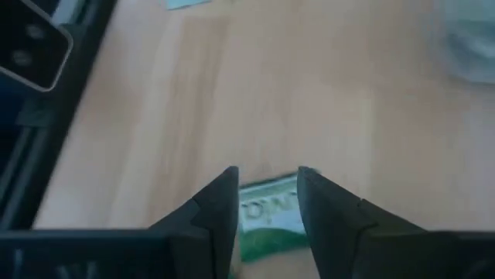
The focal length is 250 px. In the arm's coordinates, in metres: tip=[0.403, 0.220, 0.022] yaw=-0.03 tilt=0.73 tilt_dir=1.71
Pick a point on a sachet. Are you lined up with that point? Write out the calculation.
Sachet: at (270, 211)
Where the gripper would land, going straight down: (273, 190)
Offset right in the image ~ -0.003 m
Offset up in the image ~ -0.010 m
Image right, in the arm's axes = (cos(yaw), sin(yaw)) = (cos(-0.03), sin(-0.03)) = (1.000, -0.030)
Image up, in the arm's axes = (-sin(yaw), cos(yaw)) = (0.030, 1.000)
Move = offset right * image right + offset up * image up = -0.003 * (1.000, -0.030) + (-0.010) * (0.030, 1.000) = (-0.003, -0.010) m
New position = tip + move = (0.403, 0.220) + (-0.003, -0.010) = (0.400, 0.210) m
Length of the move = sqrt((-0.003)**2 + (-0.010)**2) = 0.010 m
Lined up (within 0.02 m)? 0.010 < 0.02, so yes
